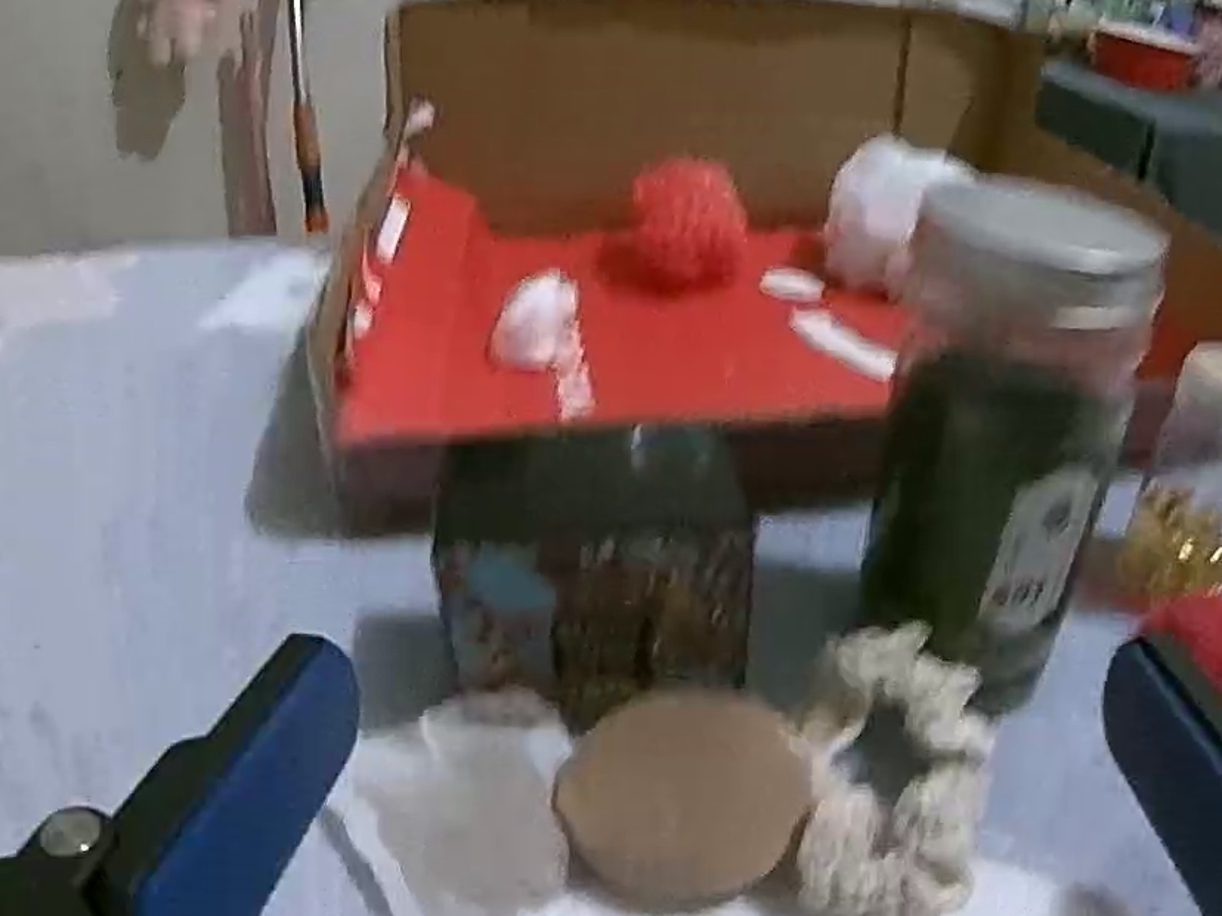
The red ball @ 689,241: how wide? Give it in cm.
5.3 centimeters
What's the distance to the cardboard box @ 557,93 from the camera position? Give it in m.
0.457 meters
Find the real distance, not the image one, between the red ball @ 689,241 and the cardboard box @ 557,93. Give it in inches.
4.8 inches
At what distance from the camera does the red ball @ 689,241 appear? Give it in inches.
16.2 inches
